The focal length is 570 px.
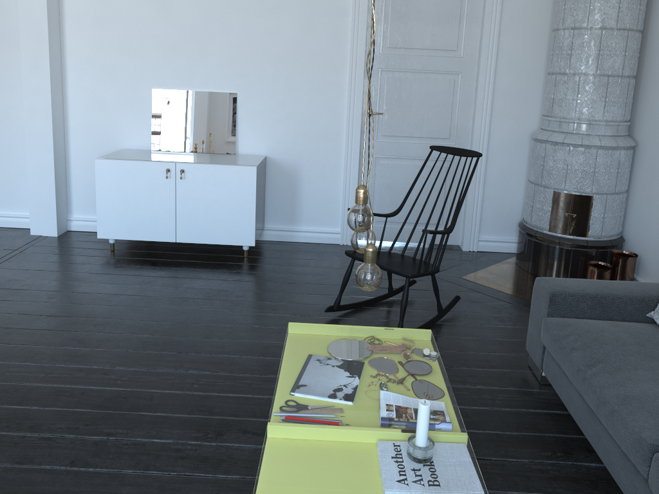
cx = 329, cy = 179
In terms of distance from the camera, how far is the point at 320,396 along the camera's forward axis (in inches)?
381

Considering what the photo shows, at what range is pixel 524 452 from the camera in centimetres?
224

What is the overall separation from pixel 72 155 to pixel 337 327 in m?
6.33

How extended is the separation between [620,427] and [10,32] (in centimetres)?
489

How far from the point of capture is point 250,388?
2606mm

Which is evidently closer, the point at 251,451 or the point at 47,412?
the point at 251,451

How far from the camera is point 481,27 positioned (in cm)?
455

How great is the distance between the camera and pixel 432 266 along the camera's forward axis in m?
3.37

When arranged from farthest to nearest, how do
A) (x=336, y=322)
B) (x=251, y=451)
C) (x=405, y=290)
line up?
(x=336, y=322) → (x=405, y=290) → (x=251, y=451)

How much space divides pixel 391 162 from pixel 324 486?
23.0ft

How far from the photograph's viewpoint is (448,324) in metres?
3.37

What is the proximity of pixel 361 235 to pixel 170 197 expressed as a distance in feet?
9.56

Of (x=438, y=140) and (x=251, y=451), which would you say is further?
(x=438, y=140)

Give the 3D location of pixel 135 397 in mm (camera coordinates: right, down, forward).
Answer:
(-852, 959, 2488)

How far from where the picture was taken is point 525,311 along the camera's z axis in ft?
11.9

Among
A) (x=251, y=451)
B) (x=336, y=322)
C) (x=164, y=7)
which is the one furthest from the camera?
(x=164, y=7)

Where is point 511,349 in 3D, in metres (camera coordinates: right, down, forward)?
(0.99, 0.93, 3.10)

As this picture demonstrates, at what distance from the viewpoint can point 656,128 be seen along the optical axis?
389cm

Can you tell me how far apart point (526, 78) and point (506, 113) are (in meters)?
0.31

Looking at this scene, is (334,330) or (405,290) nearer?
(405,290)

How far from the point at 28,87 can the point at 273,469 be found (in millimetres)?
7240

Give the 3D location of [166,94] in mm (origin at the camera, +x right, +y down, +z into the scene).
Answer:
(-1335, -693, 4637)

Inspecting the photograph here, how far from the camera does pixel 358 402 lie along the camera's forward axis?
9964mm
